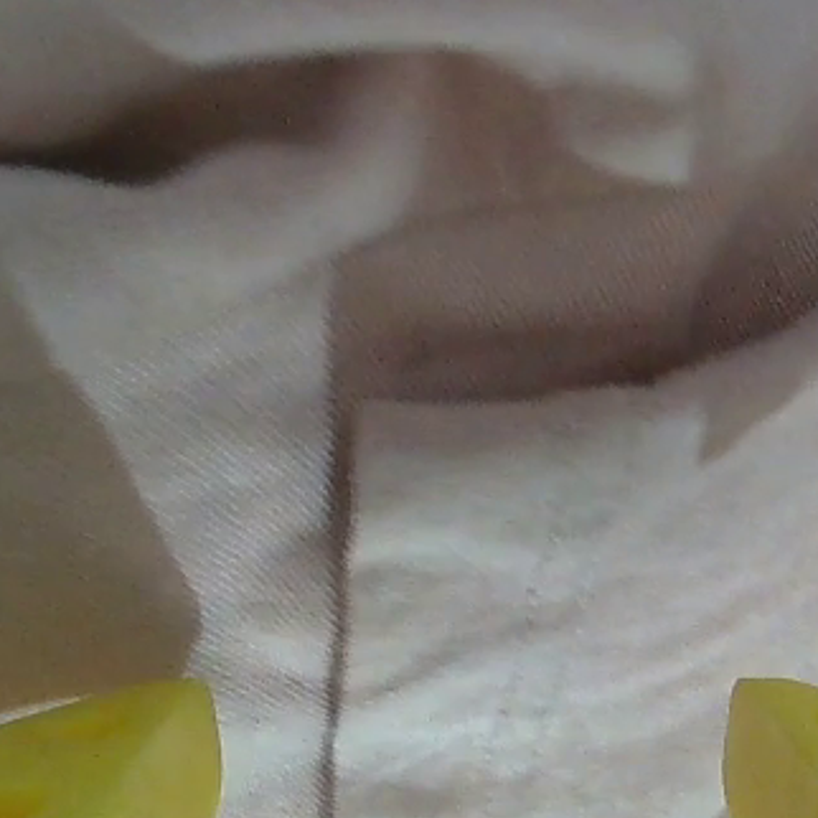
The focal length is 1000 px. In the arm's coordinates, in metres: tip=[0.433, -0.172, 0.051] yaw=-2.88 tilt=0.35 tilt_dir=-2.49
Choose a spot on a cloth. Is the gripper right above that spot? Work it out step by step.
Cloth: pixel (463, 356)
Spot straight below the gripper: (441, 675)
Offset right in the picture ≈ 0.006 m
Offset up in the picture ≈ 0.029 m
Picture right, in the arm's axes = (cos(yaw), sin(yaw)) = (cos(-2.88), sin(-2.88)) = (-0.966, -0.259)
Picture up, in the arm's axes = (-sin(yaw), cos(yaw)) = (0.259, -0.966)
Move = offset right * picture right + offset up * picture up = 0.006 * (-0.966, -0.259) + 0.029 * (0.259, -0.966) = (0.002, -0.030) m
Goal = tip + move = (0.433, -0.172) + (0.002, -0.030) = (0.435, -0.202) m
Length of the move = sqrt(0.002^2 + (-0.030)^2) = 0.030 m
Lined up (within 0.02 m)? 0.030 >= 0.02, so no
